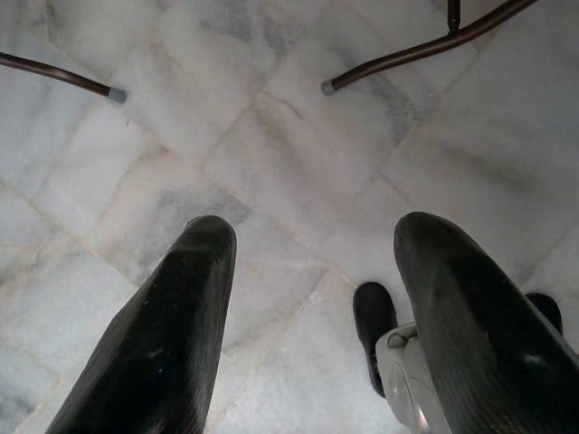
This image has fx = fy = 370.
How far back from the lens is the tiled floor at (270, 136)?
[A] 109.0 cm
[B] 264.3 cm
[C] 169.7 cm
[D] 70.0 cm
D
what is distance of the surface at (355, 382) to the camera
[A] 64.0 cm
[B] 92.1 cm
[C] 44.4 cm
[D] 132.7 cm
A
How far does the surface at (133, 268) sit from the tiled floor at (270, 136)?
[A] 72.8 cm
[B] 145.3 cm
[C] 36.5 cm
C
Work out how far the surface at (358, 246) is from the camera's viewpoint.
[A] 46.1 cm
[B] 66.2 cm
[C] 32.1 cm
[D] 22.4 cm
B
What's the distance from my viewpoint to the surface at (249, 136)?
[A] 70.4 cm
[B] 36.6 cm
A
the depth at the surface at (43, 87)?
[A] 32.2 cm
[B] 76.3 cm
[C] 117.5 cm
[D] 49.6 cm
B
